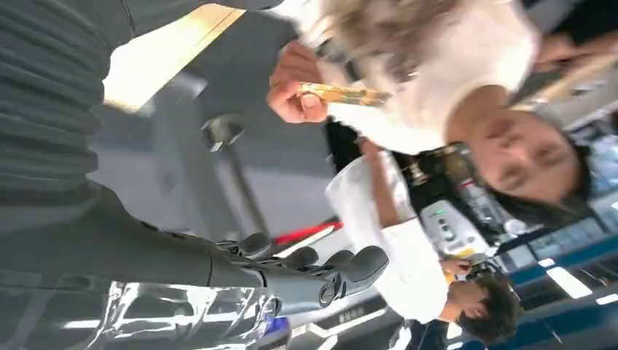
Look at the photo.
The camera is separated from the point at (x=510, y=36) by 2 feet.
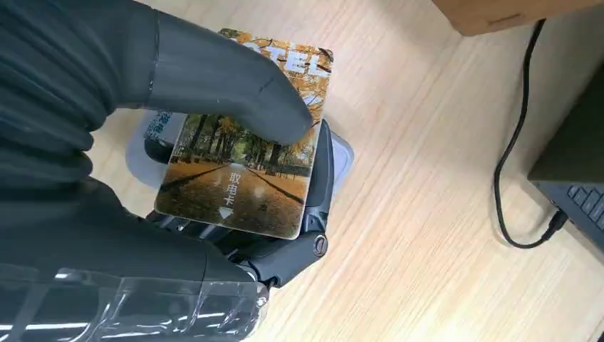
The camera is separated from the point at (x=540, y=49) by 1 foot.
